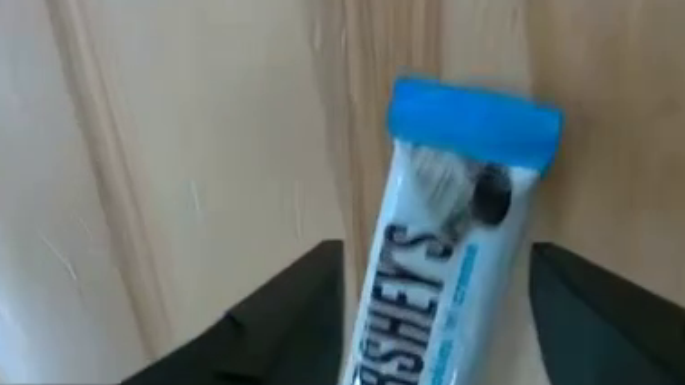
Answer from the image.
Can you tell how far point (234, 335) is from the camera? Around 0.071 m.
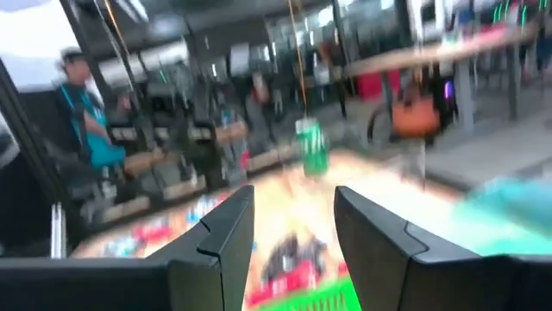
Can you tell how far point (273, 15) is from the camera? Around 4.348 m.
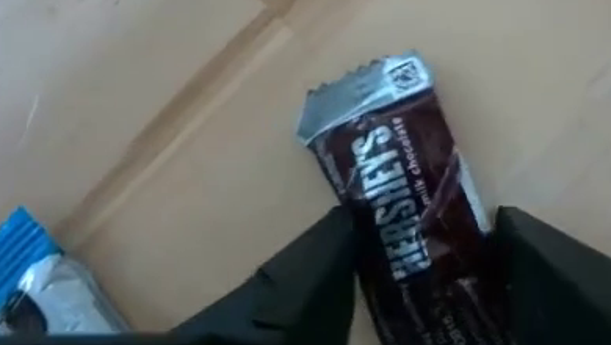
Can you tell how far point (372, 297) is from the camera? Around 0.098 m.
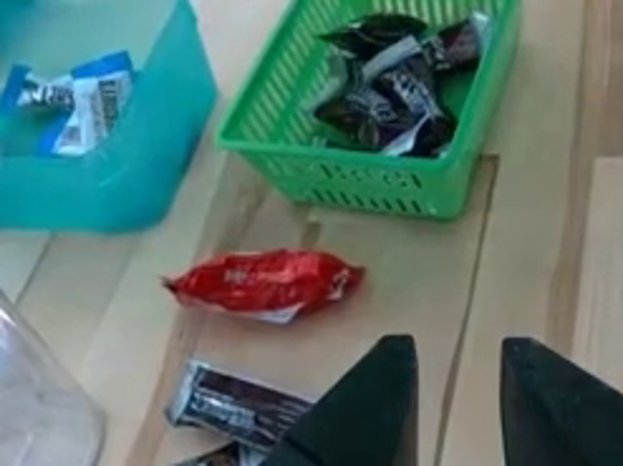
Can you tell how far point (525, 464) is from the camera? Around 0.090 m.
